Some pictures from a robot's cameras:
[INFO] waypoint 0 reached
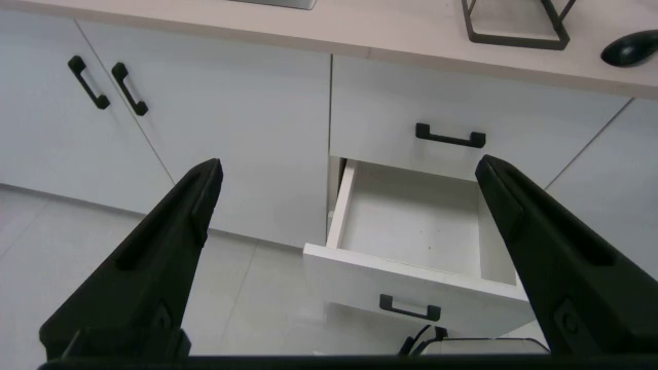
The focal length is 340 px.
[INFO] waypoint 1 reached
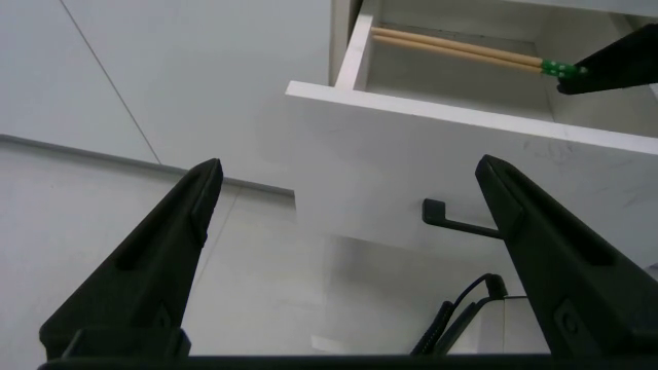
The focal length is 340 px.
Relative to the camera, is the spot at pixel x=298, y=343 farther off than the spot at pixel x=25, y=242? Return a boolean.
false
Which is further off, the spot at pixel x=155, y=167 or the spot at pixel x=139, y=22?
the spot at pixel x=155, y=167
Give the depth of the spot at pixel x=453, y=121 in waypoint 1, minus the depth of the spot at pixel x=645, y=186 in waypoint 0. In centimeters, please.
-25.8 cm
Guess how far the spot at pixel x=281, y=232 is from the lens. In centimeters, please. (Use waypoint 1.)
75.1 cm
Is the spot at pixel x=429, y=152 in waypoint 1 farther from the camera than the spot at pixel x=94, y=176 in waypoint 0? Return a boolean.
false
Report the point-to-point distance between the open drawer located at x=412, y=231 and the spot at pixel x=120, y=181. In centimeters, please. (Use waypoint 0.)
79.6 cm
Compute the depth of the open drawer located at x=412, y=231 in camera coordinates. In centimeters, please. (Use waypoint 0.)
73.1 cm
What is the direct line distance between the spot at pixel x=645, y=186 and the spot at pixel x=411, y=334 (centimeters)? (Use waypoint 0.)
63.1 cm
